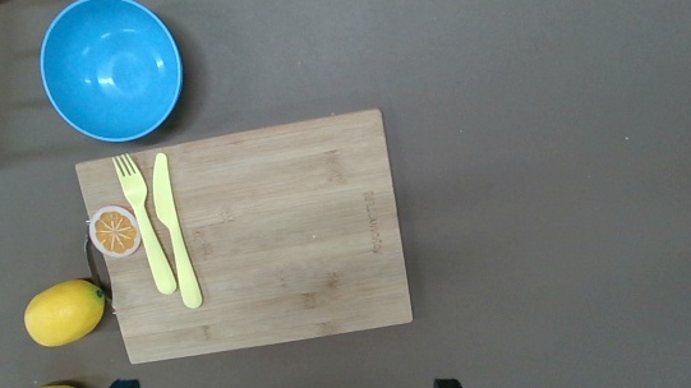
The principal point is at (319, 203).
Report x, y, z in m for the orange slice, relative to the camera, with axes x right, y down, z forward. (-0.223, 0.025, 0.534)
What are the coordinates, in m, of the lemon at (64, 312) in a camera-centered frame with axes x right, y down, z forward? (-0.269, 0.115, 0.520)
